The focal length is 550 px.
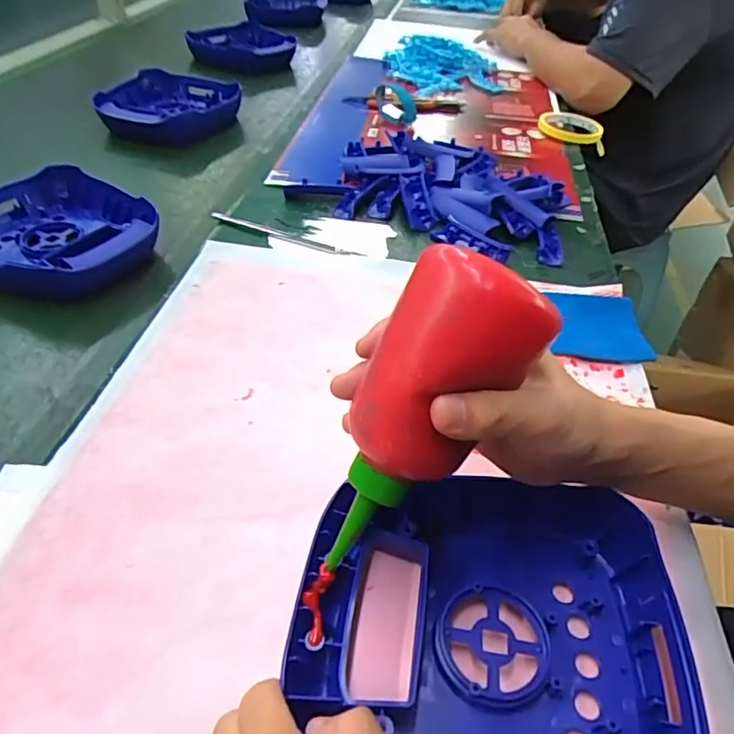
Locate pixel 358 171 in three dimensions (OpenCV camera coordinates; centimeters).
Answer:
(-1.0, -22.9, 64.0)

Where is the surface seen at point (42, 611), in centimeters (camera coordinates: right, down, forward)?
(-16.7, 12.6, 28.1)

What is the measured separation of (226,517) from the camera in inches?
12.84

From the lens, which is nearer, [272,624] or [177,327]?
[272,624]

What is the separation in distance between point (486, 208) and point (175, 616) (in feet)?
1.580

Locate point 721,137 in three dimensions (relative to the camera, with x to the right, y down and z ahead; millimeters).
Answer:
(688, -445, 1059)

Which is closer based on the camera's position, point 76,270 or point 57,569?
point 57,569

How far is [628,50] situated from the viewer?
2.823ft

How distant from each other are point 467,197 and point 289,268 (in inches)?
8.66

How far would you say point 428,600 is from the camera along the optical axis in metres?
0.290

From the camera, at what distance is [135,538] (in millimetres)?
313

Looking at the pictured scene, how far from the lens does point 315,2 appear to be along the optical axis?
126.1 cm

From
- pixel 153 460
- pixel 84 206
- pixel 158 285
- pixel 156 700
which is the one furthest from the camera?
pixel 84 206

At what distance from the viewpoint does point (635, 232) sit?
3.808ft

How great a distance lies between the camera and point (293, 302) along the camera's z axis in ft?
1.600

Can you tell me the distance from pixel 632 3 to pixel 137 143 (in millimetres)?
776

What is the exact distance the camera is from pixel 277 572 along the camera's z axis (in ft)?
0.992

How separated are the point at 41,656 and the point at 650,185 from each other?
3.944ft

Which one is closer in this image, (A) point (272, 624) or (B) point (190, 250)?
(A) point (272, 624)

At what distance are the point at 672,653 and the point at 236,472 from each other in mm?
255

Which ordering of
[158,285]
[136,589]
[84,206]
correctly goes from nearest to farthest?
[136,589] → [158,285] → [84,206]

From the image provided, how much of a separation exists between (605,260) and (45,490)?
541 mm

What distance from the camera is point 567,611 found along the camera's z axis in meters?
0.290
